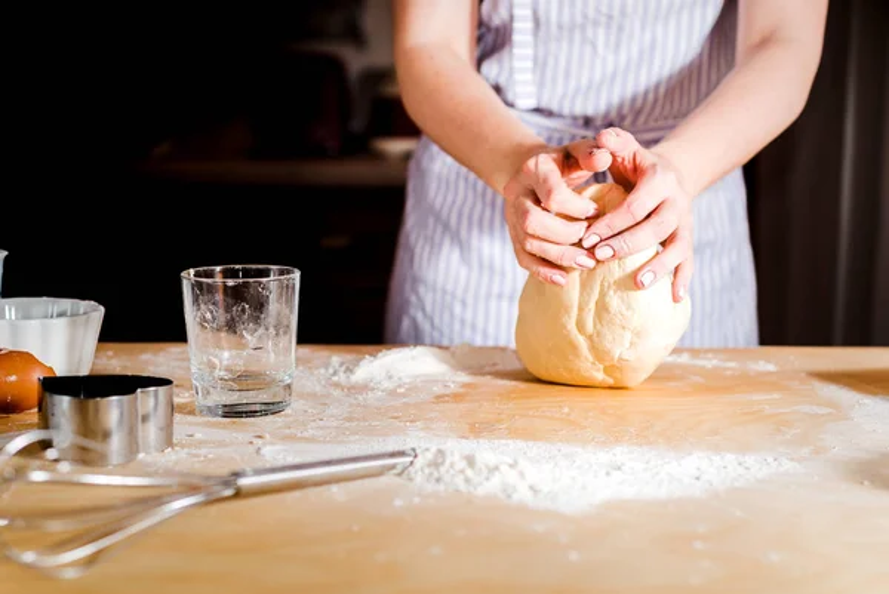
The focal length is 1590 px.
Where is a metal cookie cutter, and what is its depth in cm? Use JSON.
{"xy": [107, 416], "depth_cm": 94.8}
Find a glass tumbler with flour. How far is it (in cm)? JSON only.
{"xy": [242, 336], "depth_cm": 105.9}
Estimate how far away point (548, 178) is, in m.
1.143
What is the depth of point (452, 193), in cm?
150.3
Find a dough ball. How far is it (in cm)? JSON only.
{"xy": [599, 319], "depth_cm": 115.1}
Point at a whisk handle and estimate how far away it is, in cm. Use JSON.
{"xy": [322, 471], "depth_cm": 90.7}
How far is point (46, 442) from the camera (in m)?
0.971
